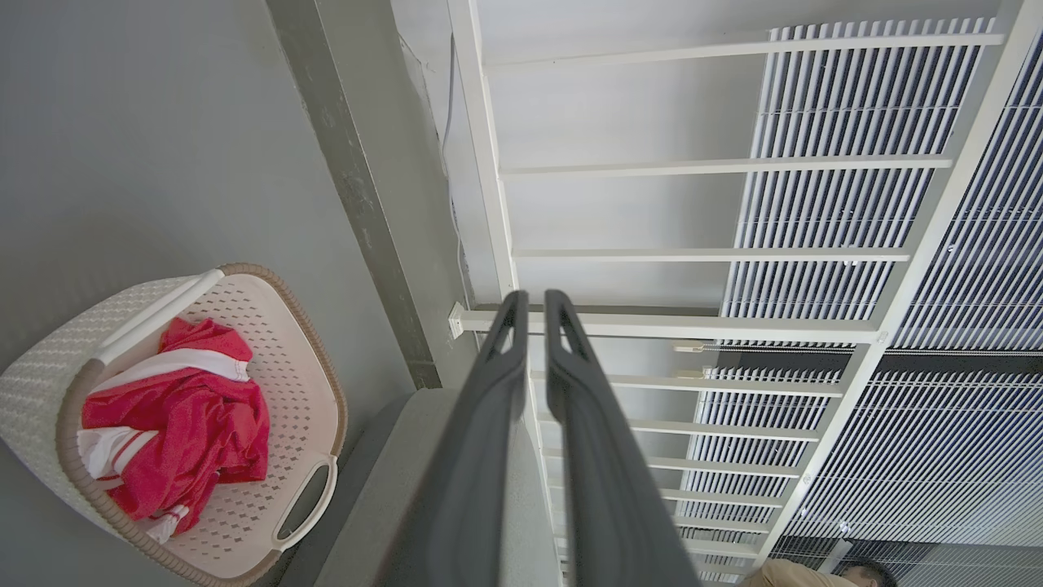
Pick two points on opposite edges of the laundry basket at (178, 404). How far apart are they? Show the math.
True size ≈ 29.8 cm
Endpoints: (96, 305), (294, 543)
Size in the image = √((294 - 96)² + (543 - 305)²) = 310 px
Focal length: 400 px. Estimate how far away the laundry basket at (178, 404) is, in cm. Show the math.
Depth = focal length · true size / size in the image = 400 · 29.8 / 310 = 38.5 cm
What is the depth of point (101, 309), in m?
0.32
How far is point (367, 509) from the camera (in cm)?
57.0
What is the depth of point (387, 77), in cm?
71.9
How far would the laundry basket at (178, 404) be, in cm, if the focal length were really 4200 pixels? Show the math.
Depth = focal length · true size / size in the image = 4200 · 29.8 / 310 = 403.7 cm
